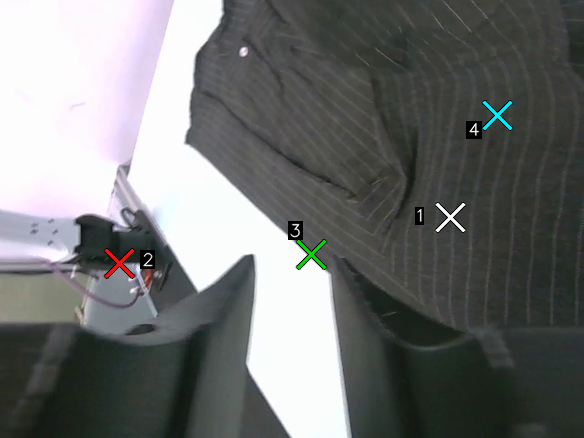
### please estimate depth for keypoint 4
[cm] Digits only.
24.3

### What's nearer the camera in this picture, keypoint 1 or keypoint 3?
keypoint 1

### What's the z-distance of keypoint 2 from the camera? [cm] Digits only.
63.9

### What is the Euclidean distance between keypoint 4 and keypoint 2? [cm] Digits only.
62.1

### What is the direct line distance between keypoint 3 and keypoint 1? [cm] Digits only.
15.2

